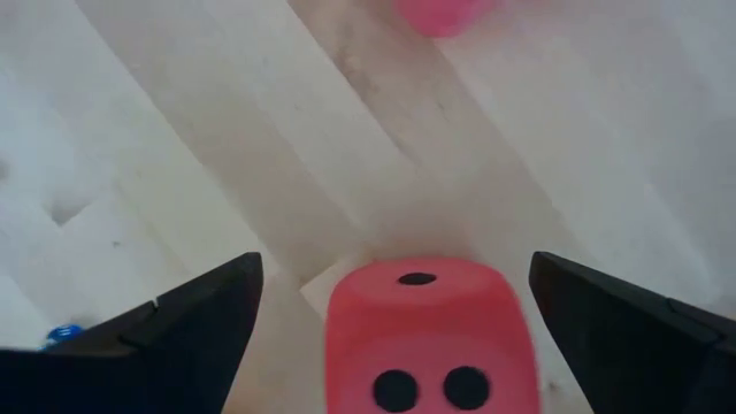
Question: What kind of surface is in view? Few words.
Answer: Pale wood-look surface with diagonal planks

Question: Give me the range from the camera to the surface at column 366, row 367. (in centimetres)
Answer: 12.6 centimetres

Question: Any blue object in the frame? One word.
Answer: Yes

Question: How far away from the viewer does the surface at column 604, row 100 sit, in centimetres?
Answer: 18.8 centimetres

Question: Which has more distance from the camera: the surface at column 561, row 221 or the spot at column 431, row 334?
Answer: the surface at column 561, row 221

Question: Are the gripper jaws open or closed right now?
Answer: The jaws are open.

